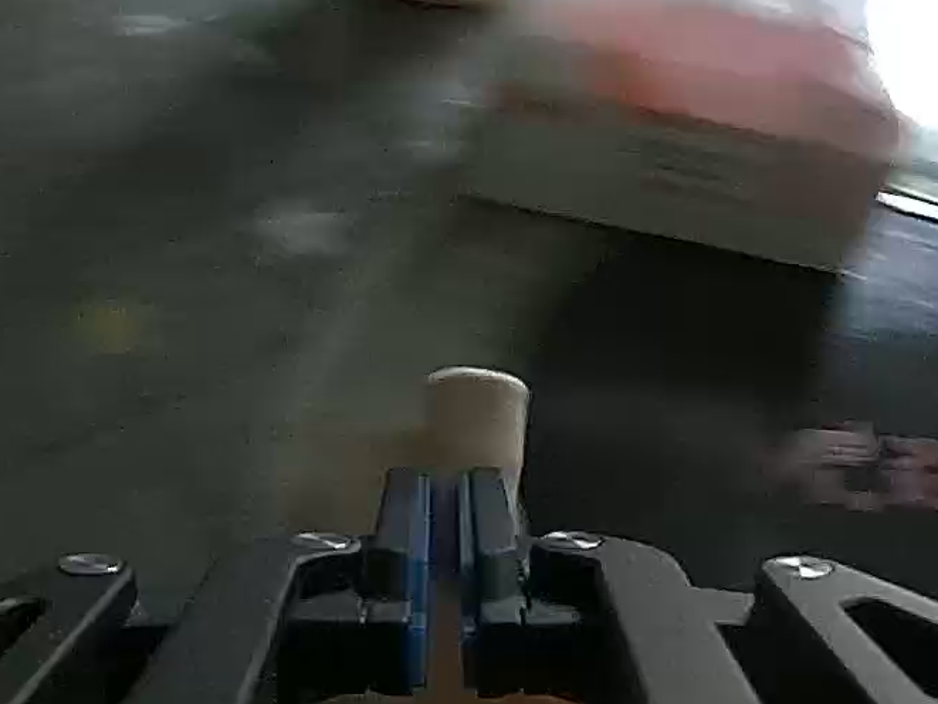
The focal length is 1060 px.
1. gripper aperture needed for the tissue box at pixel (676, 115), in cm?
6.8 cm
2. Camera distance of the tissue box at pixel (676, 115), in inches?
10.7 in
